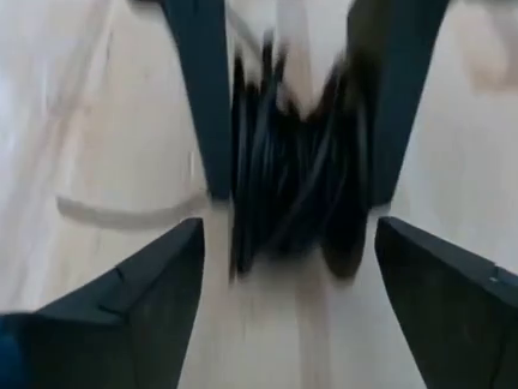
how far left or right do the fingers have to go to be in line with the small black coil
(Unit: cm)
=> 0.3 centimeters to the right
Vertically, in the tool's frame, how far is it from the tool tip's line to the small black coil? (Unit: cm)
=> 1.9 centimeters up
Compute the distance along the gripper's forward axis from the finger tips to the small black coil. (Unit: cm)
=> about 1.5 centimeters
